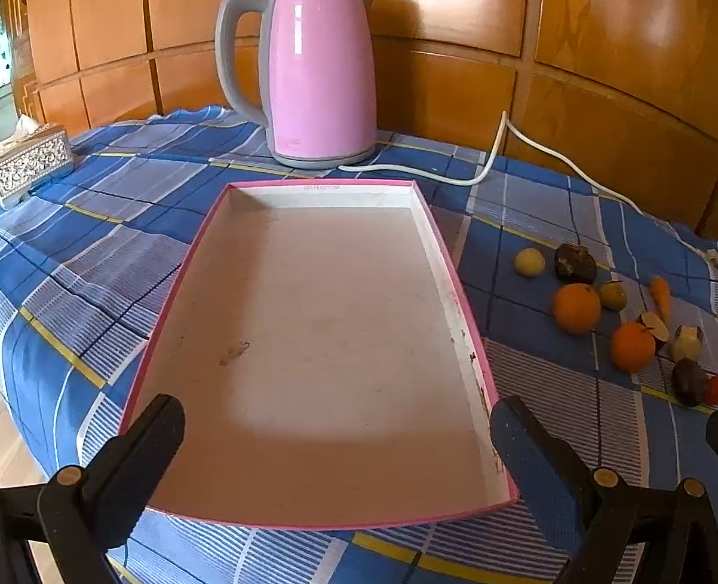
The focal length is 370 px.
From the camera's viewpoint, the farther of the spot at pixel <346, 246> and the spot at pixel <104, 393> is the spot at pixel <346, 246>.
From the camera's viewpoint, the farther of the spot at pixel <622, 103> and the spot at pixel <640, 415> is the spot at pixel <622, 103>.
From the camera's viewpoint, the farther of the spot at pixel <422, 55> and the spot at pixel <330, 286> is the spot at pixel <422, 55>.
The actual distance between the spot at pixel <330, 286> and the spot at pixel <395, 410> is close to 111 millimeters.
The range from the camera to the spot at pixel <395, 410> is 197 millimeters.
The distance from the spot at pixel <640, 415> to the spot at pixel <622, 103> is 451 millimeters.
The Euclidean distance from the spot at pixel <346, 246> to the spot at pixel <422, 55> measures 374 millimeters.
